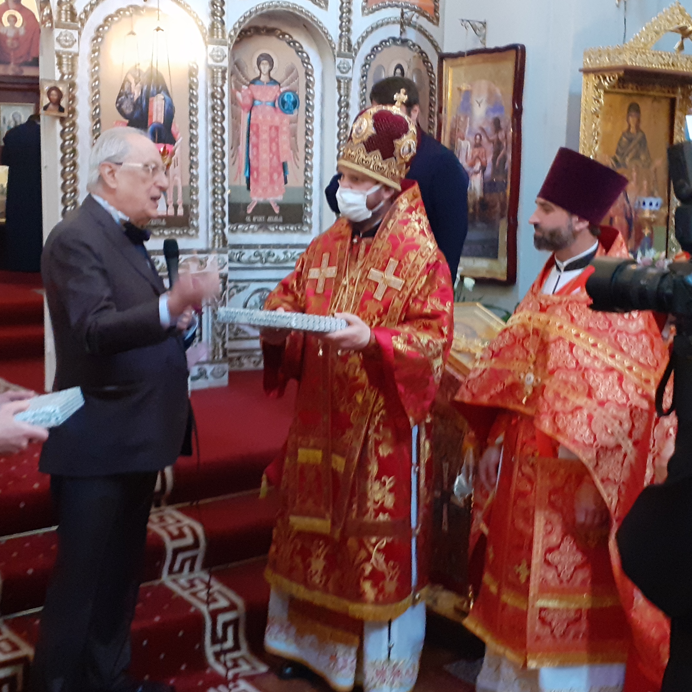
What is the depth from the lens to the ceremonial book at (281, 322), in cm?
303.0
